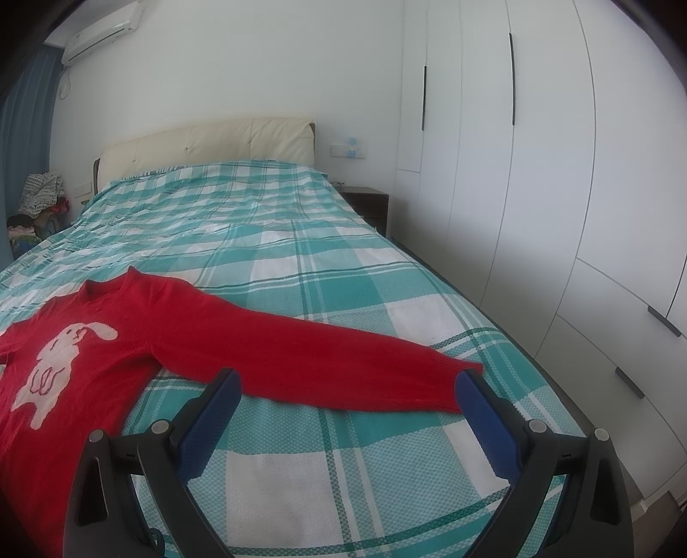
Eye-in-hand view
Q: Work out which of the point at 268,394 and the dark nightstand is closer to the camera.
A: point at 268,394
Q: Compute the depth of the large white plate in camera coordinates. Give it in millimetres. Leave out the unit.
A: Large white plate not found.
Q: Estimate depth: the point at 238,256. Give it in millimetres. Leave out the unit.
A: 471
